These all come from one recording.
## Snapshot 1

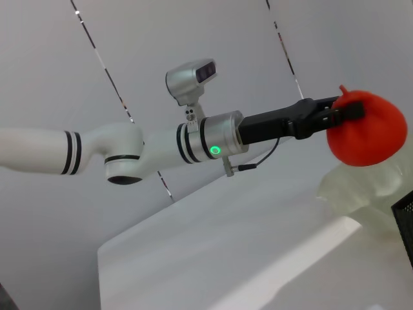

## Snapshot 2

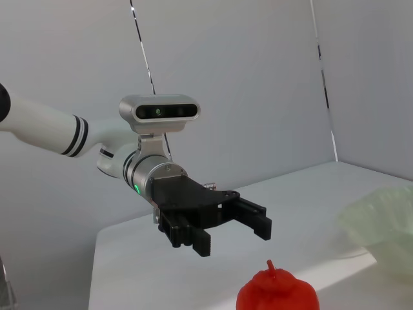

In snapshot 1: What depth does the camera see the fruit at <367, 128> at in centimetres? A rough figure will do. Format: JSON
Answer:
{"estimate_cm": 45}
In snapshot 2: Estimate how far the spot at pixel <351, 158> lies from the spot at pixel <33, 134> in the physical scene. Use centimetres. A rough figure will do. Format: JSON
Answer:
{"estimate_cm": 70}
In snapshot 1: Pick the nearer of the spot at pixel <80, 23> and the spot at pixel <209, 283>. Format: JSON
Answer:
{"estimate": "spot at pixel <209, 283>"}
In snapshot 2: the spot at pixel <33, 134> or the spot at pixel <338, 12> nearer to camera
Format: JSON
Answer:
{"estimate": "spot at pixel <33, 134>"}
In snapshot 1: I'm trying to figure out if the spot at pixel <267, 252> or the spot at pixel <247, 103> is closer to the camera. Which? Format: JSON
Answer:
{"estimate": "spot at pixel <267, 252>"}
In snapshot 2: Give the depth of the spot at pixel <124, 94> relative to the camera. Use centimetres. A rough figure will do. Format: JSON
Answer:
{"estimate_cm": 86}
